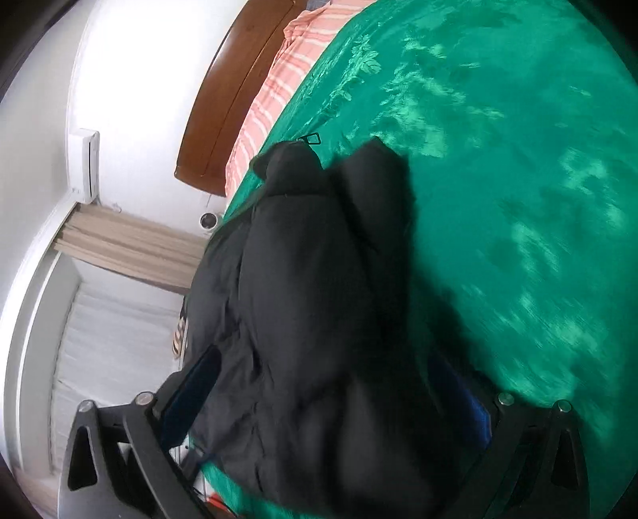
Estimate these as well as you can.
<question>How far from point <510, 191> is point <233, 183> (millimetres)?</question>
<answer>1650 millimetres</answer>
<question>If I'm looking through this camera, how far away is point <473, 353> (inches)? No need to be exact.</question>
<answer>3 inches</answer>
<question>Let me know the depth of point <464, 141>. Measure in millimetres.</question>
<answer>105 millimetres</answer>
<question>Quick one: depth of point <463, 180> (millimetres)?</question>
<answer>104 millimetres</answer>
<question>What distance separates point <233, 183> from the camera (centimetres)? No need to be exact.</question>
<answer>148 centimetres</answer>
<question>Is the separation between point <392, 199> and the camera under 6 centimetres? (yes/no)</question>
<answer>no</answer>
